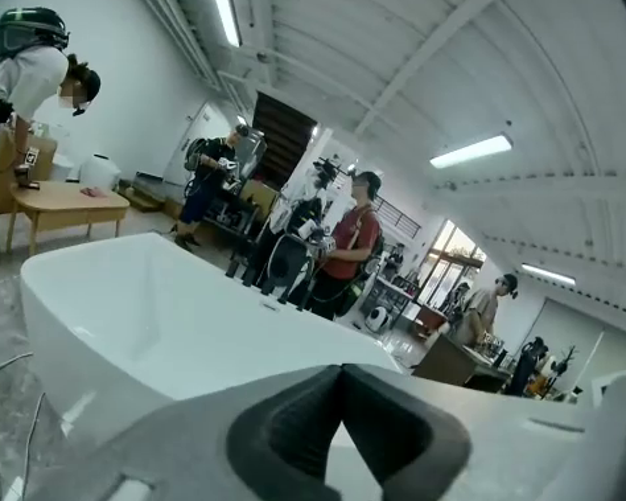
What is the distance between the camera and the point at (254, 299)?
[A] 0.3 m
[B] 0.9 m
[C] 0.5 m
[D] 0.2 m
B
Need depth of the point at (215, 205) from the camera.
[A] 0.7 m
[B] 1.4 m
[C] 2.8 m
C
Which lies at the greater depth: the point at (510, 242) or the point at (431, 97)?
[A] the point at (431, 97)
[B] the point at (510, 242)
B
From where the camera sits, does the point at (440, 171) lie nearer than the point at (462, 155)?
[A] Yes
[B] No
B
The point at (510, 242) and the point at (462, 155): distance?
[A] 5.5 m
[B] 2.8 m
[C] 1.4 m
B
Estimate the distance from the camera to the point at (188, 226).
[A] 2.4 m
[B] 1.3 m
A
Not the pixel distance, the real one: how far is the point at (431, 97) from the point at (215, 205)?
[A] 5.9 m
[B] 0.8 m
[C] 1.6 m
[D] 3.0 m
D
